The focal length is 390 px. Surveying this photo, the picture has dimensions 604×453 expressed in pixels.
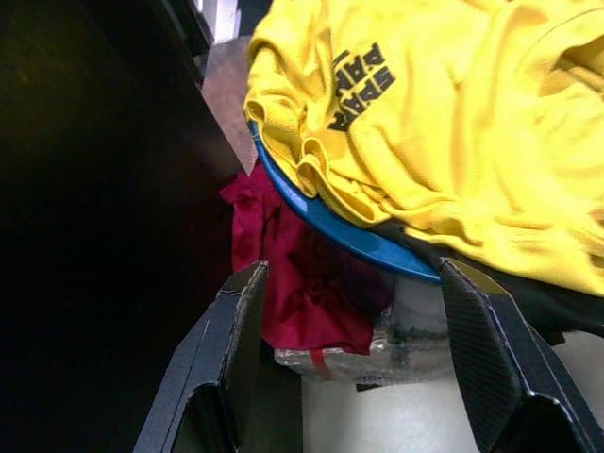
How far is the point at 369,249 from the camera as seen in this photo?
210 mm

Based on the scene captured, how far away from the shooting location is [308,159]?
22.0cm

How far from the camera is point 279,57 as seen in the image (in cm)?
26.4

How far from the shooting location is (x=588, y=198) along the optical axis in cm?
17.4

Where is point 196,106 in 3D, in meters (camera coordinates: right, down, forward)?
(-0.129, -0.140, 0.458)

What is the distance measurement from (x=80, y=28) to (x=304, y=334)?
35.7 centimetres

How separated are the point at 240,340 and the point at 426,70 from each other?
0.656ft

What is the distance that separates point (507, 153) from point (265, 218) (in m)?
0.304

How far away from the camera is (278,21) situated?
275 millimetres

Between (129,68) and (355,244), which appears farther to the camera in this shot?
(129,68)

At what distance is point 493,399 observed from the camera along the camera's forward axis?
77 mm

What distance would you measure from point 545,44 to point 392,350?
1.213ft

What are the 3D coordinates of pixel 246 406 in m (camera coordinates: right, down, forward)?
(-0.013, 0.041, 0.086)

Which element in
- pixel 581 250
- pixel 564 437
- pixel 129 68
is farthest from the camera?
pixel 129 68

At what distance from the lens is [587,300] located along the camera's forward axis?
0.166 metres

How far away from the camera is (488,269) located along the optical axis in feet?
0.589

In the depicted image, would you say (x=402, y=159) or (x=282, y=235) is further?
(x=282, y=235)
